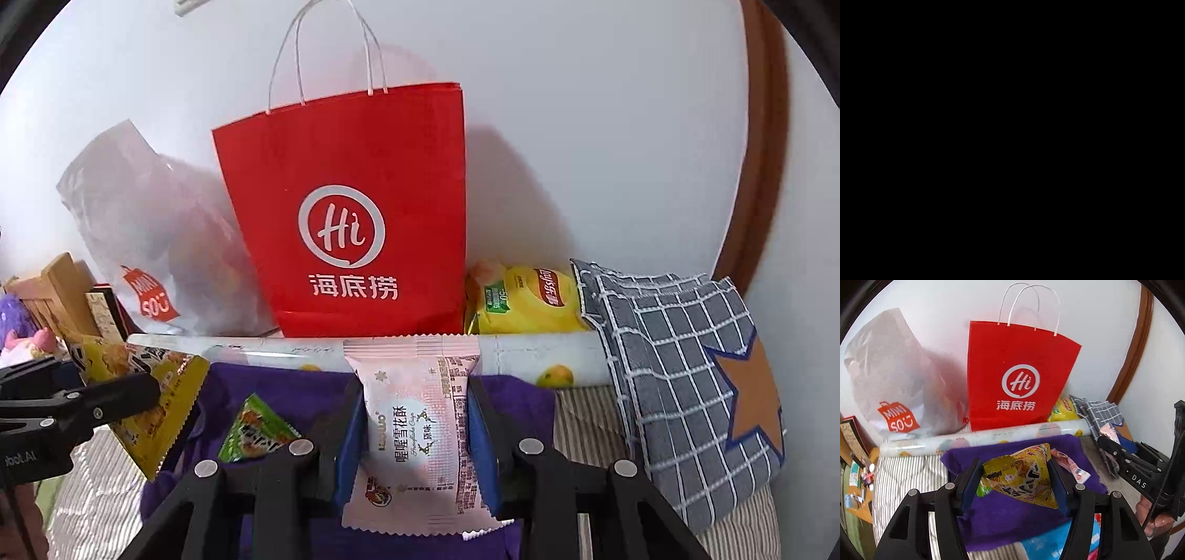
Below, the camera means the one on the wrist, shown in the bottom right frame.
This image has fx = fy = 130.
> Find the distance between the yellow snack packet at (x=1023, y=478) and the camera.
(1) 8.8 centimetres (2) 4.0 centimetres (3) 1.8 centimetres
1
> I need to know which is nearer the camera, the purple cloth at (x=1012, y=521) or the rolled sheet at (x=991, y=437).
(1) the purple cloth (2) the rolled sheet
1
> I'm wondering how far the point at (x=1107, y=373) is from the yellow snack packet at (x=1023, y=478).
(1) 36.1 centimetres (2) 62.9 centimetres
2
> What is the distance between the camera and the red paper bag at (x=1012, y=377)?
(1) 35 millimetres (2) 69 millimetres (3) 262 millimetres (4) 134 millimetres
3
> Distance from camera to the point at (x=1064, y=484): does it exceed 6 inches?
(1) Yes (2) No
2
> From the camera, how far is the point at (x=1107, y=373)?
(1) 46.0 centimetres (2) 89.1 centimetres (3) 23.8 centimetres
1
